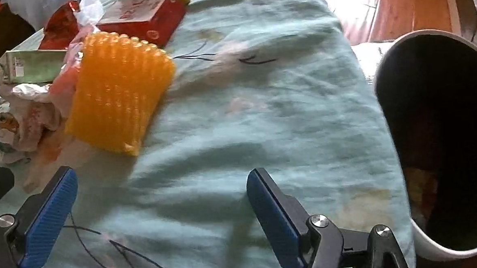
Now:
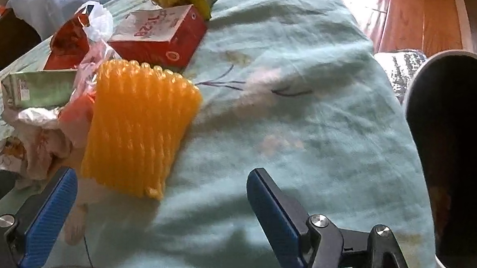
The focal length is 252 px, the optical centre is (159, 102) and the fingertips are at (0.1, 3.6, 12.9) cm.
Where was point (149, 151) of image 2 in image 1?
[125, 110]
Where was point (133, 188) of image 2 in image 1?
[110, 145]
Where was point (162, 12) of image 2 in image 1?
out of view
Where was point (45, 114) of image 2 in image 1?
[37, 88]
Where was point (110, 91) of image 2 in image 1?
[93, 58]
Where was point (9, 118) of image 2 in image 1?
[4, 93]
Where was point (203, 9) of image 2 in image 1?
out of view
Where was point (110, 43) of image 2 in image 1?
[98, 26]
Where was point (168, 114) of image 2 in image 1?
[142, 78]
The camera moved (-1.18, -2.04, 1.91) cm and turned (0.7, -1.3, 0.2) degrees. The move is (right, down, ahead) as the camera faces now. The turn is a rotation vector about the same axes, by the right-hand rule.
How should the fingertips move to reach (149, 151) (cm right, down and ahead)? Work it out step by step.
Same point in image 1: (125, 110)
Lens distortion: small
Without the rotation = (125, 110) rotated by (-0.7, 1.3, -0.2) degrees = (131, 113)
Parallax in y = 113 - 151 = -38 px
Pixels from centre = 113 - 102 = 11 px
Depth = (focal length * move down - pixels from centre * move ahead) / parallax = (252 * (-2.04) - 11 * 1.91) / (-38) = (-514.08 - 21.01) / (-38) = -535.09 / (-38) = 14.1 cm
Right of the camera = (x - centre x) * depth / focal length = (149 - 159) * 14.1 / 252 = -0.6 cm
Down from the camera = (y - centre y) * depth / focal length = (151 - 102) * 14.1 / 252 = 2.7 cm
From the fingertips = (right, down, depth) - fingertips = (-0.6, 2.7, 14.1) - (0.1, 3.6, 12.9) = (-0.7, -0.9, 1.2) cm
Between the fingers? maybe
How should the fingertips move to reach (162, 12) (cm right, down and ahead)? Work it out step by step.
Same point in image 1: out of view, so can't triangulate
Depth ~ 22.4 cm
Right of the camera ~ 0.3 cm
Down from the camera ~ -8.3 cm
From the fingertips = (right, down, depth) - fingertips = (0.3, -8.3, 22.4) - (0.1, 3.6, 12.9) = (0.2, -11.9, 9.5) cm
Between the fingers? no
